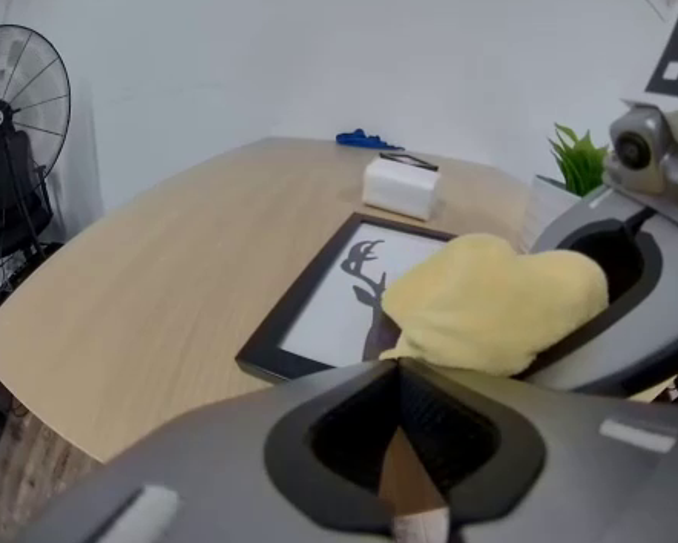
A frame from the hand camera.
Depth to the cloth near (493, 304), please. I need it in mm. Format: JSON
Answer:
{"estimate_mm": 65}
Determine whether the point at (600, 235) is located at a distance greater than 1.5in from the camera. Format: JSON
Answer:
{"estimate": true}
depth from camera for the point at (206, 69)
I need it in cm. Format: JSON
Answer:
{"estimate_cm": 71.8}
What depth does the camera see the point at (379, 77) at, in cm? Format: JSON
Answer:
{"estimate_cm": 69.3}
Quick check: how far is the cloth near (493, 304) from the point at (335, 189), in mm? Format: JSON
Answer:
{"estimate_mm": 338}
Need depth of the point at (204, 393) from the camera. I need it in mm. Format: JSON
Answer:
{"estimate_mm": 113}
